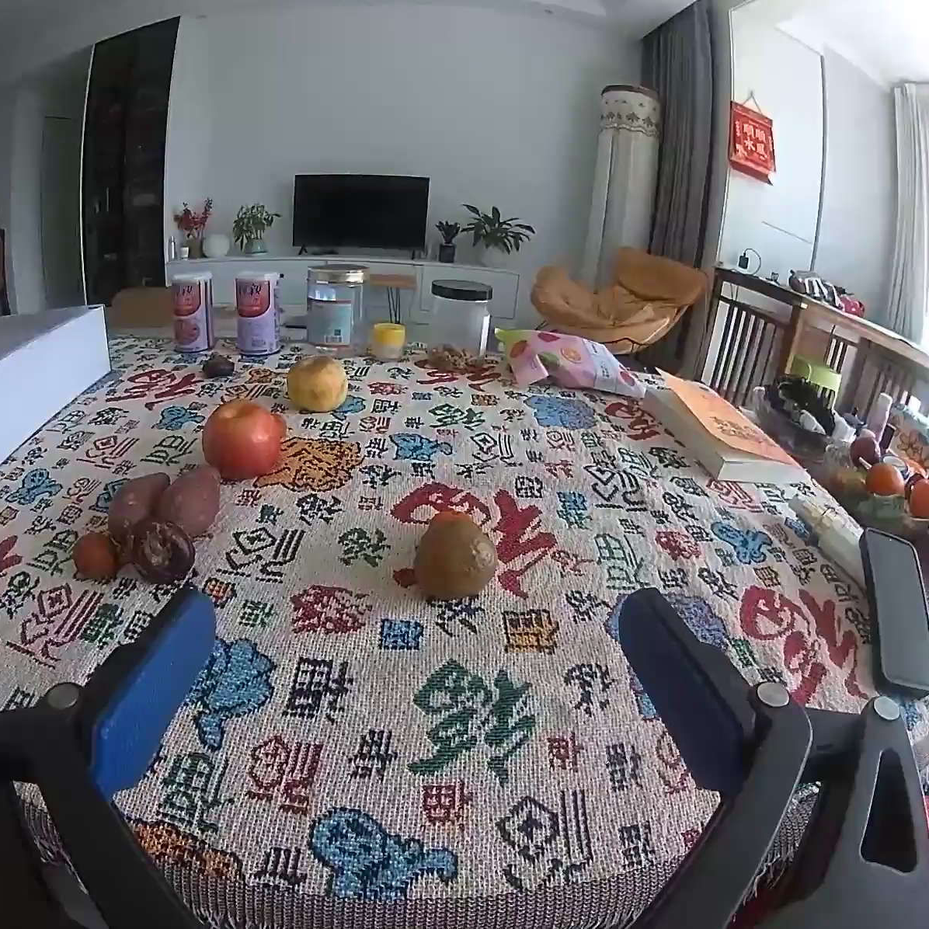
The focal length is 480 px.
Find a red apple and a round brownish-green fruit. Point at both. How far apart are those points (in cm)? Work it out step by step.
Red apple: pixel (241, 433), depth ≈ 35.7 cm
Round brownish-green fruit: pixel (456, 558), depth ≈ 26.5 cm
Difference across the image ≈ 17.6 cm
Depth difference = 35.7 − 26.5 = 9.2 cm
Total distance = √(difference across the image² + depth difference²) = √(17.6² + 9.2²) = 19.9 cm
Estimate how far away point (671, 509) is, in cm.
37.7
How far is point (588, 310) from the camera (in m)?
2.15
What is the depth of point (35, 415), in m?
0.42
